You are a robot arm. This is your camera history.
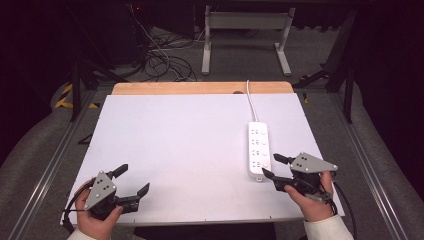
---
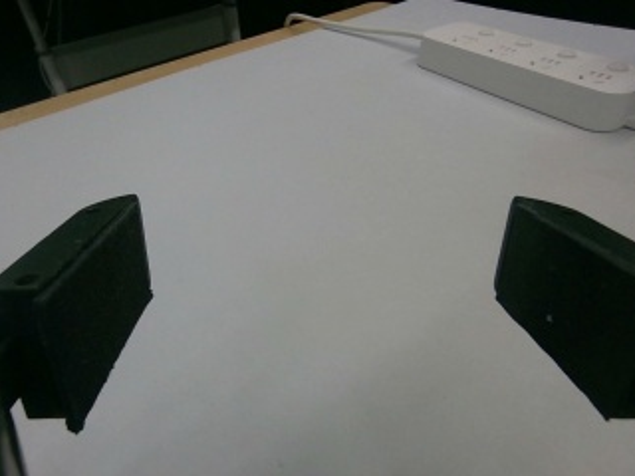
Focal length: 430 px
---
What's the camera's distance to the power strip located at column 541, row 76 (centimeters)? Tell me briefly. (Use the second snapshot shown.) The camera is 35.5 cm from the power strip located at column 541, row 76.
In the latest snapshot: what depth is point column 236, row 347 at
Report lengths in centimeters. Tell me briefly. I'd say 19.7 cm.
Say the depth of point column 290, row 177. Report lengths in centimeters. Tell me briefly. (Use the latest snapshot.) I'd say 30.6 cm.
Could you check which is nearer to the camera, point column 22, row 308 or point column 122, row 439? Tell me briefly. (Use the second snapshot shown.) Point column 22, row 308 is closest.
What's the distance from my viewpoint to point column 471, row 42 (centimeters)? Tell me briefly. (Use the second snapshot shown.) Maybe 41.7 cm.
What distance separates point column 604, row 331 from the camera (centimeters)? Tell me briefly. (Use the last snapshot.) 7.7 cm.
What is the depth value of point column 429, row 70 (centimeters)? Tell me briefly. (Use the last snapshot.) Depth: 44.8 cm.
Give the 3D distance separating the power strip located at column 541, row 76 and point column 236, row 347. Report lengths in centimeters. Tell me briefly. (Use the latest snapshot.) Estimated: 32.4 cm.
